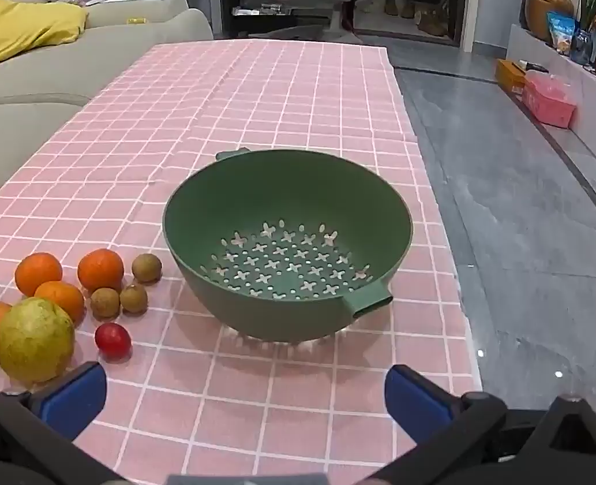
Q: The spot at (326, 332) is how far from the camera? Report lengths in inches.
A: About 12.2 in
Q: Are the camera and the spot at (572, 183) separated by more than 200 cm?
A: No
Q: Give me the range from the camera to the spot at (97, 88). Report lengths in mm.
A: About 849 mm
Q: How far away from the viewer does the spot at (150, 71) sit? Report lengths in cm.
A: About 86.5 cm
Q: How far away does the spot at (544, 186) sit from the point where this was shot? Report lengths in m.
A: About 1.326 m
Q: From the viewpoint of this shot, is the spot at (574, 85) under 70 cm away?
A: No
